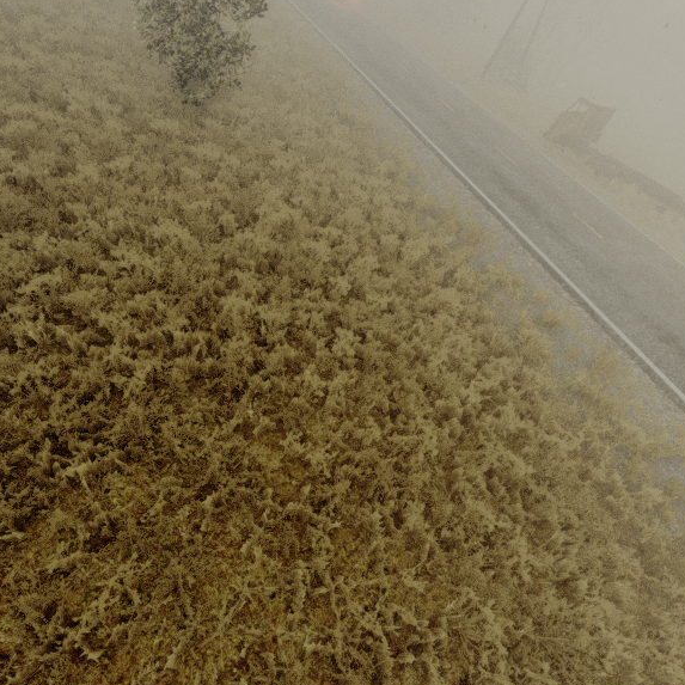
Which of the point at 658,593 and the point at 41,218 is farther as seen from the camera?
the point at 41,218

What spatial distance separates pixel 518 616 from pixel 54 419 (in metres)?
6.13

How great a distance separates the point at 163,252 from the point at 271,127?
6.40 meters

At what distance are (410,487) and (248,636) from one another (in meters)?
2.59

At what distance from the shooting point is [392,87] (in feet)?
59.1

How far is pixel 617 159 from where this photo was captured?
1944 centimetres

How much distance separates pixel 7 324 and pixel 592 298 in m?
12.5

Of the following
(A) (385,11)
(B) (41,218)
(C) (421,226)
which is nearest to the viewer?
(B) (41,218)

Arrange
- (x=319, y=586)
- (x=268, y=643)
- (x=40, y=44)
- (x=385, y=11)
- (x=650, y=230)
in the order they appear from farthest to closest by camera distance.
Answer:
(x=385, y=11) > (x=650, y=230) > (x=40, y=44) > (x=319, y=586) > (x=268, y=643)

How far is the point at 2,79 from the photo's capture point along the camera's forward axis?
8.87 metres

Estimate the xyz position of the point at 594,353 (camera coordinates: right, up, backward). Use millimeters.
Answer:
(5971, -239, -8819)

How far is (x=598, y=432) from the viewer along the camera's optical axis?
6939 mm

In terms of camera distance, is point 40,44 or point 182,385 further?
point 40,44

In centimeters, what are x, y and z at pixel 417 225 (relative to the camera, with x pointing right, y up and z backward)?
(199, 310, -988)

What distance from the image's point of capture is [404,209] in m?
10.9

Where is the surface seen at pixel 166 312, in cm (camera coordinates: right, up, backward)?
(-269, 47, -597)

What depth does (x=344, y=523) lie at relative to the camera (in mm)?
5179

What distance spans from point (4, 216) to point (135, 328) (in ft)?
10.8

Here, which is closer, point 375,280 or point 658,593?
point 658,593

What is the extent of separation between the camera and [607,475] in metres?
6.63

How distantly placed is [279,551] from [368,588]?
118 cm

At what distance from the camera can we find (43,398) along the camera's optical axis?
5.21 metres

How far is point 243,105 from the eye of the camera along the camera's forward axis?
12.1 m
